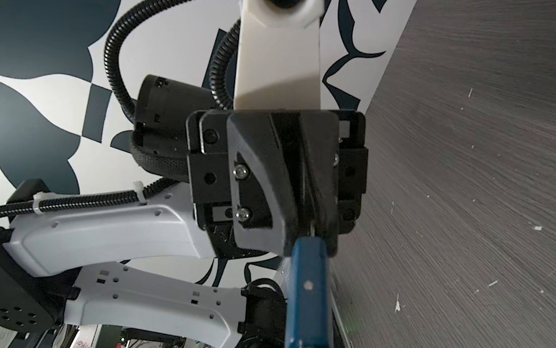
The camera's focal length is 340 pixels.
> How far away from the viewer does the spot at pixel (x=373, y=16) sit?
I'd estimate 64.1 cm.
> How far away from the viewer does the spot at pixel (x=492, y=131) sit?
I'd estimate 32.8 cm.
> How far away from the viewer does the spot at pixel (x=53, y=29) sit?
I'd estimate 60.0 cm.
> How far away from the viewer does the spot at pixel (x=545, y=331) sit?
I'd estimate 22.2 cm.
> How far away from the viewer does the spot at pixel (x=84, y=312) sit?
I'd estimate 38.8 cm.
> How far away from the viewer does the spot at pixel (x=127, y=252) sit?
I'd estimate 33.4 cm.
